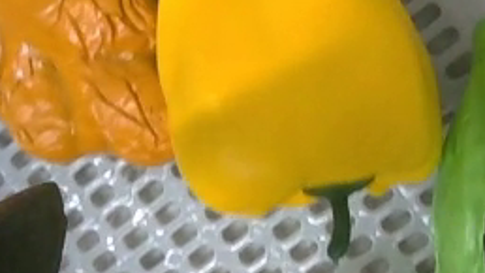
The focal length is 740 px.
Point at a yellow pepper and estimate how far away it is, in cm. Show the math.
Location: (294, 63)
Edge pixels: (166, 103), (416, 32)
Apparent span = √((416 - 166)² + (103 - 32)²) = 260 px
Real span ≈ 6.4 cm
Distance = focal length · real span / apparent span = 740 · 6.4 / 260 = 18.2 cm
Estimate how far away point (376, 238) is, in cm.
24.7
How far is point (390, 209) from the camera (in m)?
0.244
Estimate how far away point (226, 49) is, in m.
0.178
